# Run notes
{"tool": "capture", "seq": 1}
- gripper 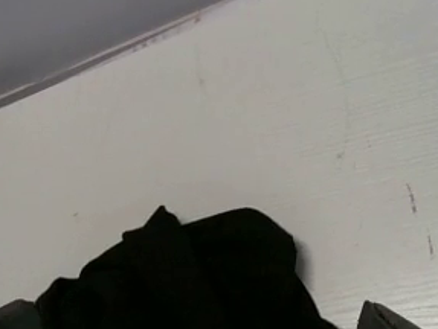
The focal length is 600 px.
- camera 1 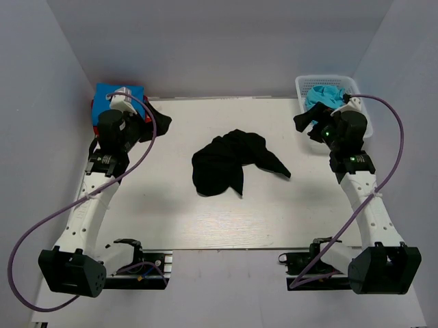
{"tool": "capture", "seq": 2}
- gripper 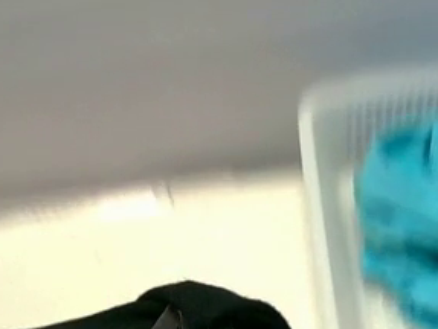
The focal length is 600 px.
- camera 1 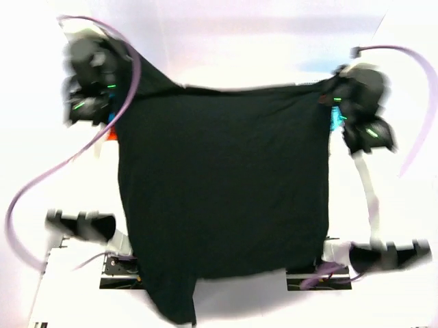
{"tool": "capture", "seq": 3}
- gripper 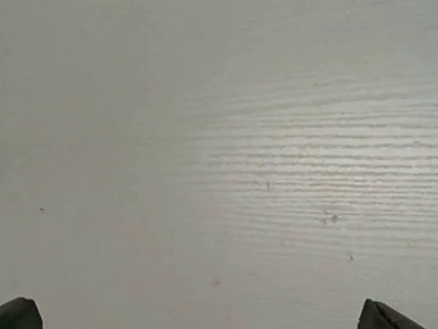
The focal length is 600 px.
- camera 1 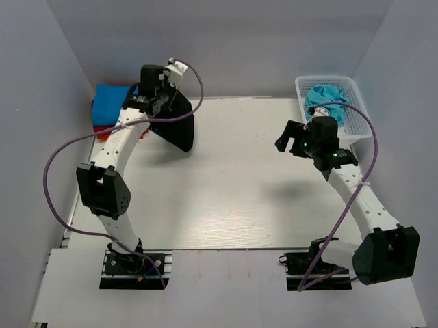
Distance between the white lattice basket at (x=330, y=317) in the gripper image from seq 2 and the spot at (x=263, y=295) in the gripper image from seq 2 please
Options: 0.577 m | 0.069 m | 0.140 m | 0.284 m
0.140 m
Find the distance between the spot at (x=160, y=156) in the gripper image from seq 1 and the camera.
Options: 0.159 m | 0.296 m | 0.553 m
0.553 m
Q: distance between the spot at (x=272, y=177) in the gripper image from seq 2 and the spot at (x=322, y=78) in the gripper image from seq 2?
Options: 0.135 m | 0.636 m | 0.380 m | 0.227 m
0.135 m
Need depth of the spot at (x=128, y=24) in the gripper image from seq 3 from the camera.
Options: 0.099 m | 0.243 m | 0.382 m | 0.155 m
0.382 m
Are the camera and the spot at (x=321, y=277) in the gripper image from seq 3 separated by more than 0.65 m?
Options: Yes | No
No
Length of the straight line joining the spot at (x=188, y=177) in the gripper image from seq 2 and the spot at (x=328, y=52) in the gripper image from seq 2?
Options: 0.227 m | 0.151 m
0.227 m
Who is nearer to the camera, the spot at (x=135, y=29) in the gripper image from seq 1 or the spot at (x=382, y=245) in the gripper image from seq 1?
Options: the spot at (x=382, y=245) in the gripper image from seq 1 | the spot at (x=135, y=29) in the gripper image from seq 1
the spot at (x=382, y=245) in the gripper image from seq 1
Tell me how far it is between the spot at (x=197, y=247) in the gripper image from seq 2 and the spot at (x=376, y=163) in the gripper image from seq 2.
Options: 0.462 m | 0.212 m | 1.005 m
0.212 m
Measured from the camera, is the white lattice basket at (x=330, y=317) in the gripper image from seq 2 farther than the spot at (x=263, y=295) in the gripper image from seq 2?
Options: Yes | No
No
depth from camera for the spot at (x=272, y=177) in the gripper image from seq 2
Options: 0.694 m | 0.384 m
0.694 m
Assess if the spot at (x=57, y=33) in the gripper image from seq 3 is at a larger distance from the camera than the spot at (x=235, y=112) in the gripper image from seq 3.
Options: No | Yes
Yes
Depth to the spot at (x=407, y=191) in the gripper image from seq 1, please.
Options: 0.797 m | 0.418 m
0.418 m
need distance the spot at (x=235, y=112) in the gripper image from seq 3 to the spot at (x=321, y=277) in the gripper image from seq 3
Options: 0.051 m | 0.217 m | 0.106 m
0.106 m
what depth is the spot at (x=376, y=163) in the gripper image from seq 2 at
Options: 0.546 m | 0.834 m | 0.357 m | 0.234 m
0.546 m
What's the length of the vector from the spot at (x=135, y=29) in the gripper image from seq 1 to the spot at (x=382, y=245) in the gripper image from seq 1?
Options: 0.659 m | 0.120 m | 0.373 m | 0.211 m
0.373 m
